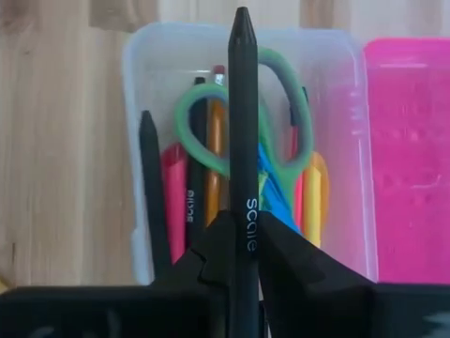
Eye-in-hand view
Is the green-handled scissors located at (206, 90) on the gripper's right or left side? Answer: The answer is left.
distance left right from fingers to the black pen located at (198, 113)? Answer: Estimate: 1.8 centimeters to the left.
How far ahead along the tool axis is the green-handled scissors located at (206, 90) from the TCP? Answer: Looks like 6.8 centimeters.
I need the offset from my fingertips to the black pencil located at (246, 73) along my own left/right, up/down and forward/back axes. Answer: You'd move 0.0 centimeters to the right, 5.1 centimeters up and 0.5 centimeters forward.
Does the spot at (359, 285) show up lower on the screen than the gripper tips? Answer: Yes.
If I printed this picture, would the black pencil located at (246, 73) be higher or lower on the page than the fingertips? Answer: In the picture, the black pencil located at (246, 73) appears higher than the fingertips.
